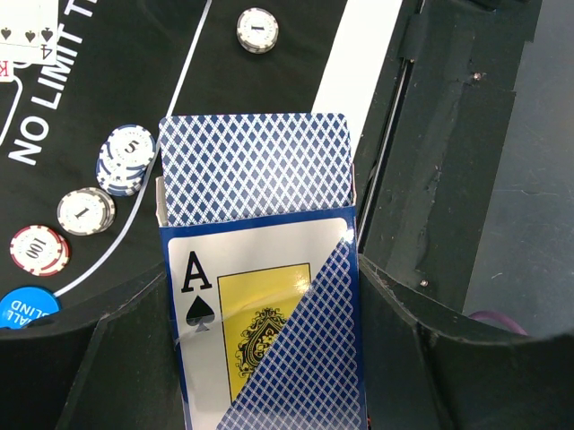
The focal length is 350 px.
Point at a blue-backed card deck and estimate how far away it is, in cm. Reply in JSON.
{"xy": [256, 210], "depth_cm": 11.5}
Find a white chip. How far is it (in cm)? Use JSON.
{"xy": [257, 27], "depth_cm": 33.8}
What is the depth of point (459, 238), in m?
0.393
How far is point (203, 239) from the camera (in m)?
0.110
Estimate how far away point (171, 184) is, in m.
0.109
